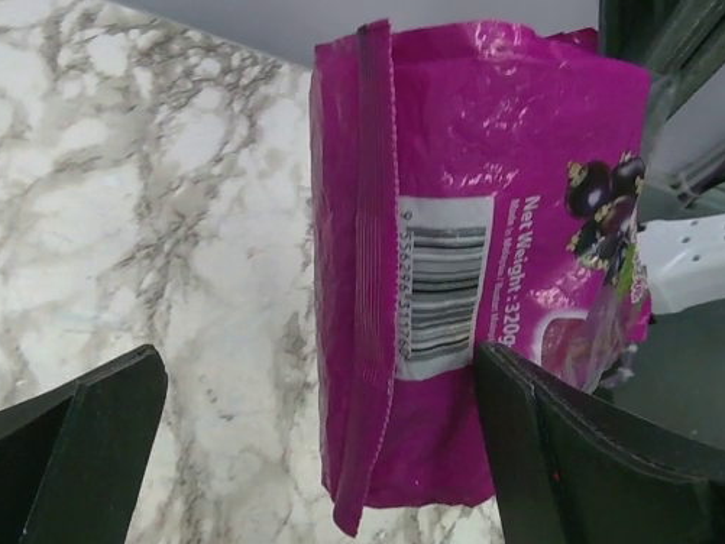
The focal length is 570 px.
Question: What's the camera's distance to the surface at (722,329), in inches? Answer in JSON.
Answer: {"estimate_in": 27.1}

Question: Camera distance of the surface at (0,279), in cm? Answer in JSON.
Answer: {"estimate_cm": 42.0}

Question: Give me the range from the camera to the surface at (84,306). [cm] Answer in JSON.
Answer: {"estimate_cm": 43.4}

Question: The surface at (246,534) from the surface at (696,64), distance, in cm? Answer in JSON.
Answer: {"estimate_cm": 38.9}

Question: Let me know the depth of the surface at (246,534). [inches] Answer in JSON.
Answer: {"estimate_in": 15.9}

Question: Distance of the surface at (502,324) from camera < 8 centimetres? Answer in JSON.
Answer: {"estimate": false}

